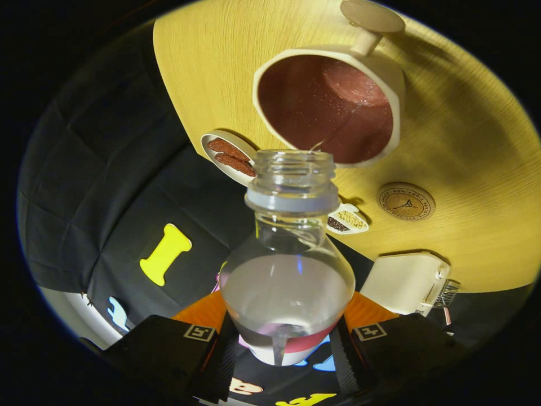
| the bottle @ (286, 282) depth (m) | 0.073 |
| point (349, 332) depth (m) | 0.067 |
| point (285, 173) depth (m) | 0.070 |
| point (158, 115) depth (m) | 0.665 |
